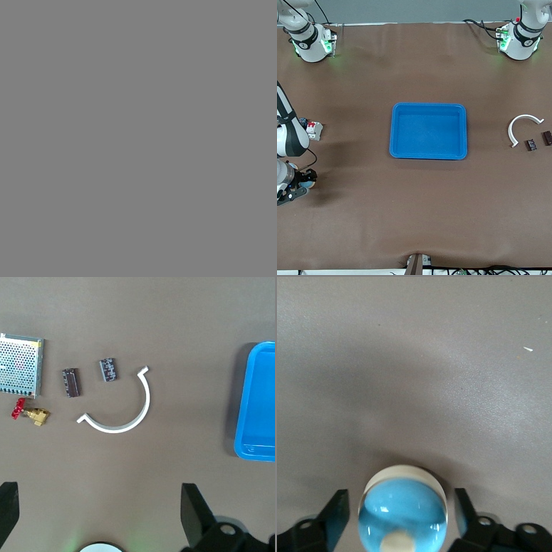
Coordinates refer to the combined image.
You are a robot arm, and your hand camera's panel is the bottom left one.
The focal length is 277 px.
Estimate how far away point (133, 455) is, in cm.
66.3
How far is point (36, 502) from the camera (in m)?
0.704
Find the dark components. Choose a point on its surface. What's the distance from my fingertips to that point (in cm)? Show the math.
Where the fingertips would meet: at (99, 498), depth ≈ 16.4 cm
Dark components: at (110, 370), depth ≈ 59.3 cm
Ahead = object depth - fingertip depth = 59.3 - 16.4 = 42.9 cm
Right of the fingertips ≈ -0.3 cm
Down from the fingertips ≈ -11.4 cm
Total distance = √(ahead² + right² + down²) = √(42.9² + (-0.3)² + (-11.4)²) = 44.4 cm
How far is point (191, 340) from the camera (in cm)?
59.5
